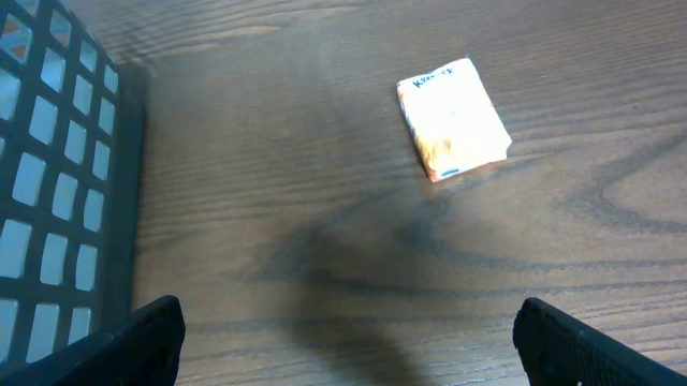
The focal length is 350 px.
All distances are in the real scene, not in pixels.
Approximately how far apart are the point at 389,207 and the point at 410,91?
8.2 cm

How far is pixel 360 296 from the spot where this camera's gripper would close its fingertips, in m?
0.132

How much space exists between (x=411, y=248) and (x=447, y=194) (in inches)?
1.75

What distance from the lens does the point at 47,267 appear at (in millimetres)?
175

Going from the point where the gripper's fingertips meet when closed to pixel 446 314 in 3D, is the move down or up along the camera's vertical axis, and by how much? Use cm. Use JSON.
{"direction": "down", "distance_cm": 4.0}

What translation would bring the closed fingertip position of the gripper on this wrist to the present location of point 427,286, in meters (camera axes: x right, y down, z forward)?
(0.052, 0.025, 0.123)

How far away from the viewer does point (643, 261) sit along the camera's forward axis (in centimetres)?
20.4

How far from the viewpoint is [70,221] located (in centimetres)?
19.4

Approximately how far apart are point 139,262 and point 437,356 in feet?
0.717

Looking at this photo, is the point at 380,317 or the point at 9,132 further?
the point at 380,317

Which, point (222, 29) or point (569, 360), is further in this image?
point (222, 29)

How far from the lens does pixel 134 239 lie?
0.864 ft

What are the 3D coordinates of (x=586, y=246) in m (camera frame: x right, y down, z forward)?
(0.147, 0.032, 0.212)

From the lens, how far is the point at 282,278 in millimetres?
235

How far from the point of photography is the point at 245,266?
9.55 inches

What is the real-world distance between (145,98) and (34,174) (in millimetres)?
161

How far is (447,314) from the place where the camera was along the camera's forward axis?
211 millimetres

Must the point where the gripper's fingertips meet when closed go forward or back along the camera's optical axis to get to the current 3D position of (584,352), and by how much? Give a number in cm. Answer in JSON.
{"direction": "back", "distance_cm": 2.9}

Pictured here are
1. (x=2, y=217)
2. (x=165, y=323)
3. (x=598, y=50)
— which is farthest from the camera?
(x=598, y=50)

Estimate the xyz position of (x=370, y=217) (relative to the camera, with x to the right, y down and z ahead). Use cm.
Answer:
(1.7, 1.6, 24.0)

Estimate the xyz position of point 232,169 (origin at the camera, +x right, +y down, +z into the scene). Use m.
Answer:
(-0.089, -0.019, 0.272)

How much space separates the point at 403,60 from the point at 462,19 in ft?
0.203

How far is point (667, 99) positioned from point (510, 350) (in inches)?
7.95

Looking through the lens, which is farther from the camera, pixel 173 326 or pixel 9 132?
pixel 9 132

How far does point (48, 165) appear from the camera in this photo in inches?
7.22

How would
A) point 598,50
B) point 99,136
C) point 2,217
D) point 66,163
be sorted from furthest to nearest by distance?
point 598,50, point 99,136, point 66,163, point 2,217

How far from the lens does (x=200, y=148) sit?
0.283 metres
